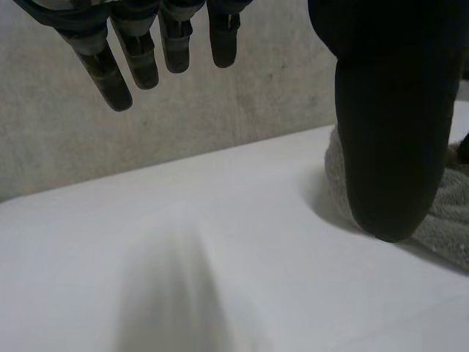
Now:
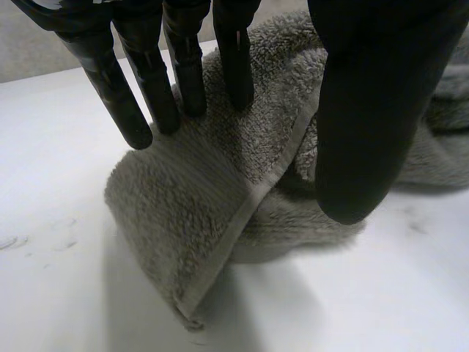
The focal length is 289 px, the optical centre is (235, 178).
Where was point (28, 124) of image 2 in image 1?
[66, 261]
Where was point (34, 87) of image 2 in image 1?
[74, 201]
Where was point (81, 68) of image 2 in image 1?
[120, 176]
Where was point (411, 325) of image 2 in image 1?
out of view
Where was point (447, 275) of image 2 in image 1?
out of view
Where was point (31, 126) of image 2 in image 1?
[69, 266]
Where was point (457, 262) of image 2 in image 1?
out of view
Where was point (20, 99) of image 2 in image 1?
[59, 218]
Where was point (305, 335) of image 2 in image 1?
out of view
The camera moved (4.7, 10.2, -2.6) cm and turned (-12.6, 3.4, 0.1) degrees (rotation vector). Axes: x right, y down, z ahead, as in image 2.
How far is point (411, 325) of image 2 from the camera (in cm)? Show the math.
Match in image 1: out of view, so can't triangulate
Depth by eye ≈ 14.1 cm
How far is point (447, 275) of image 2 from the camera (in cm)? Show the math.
Match in image 1: out of view, so can't triangulate
Depth by eye ≈ 16.1 cm
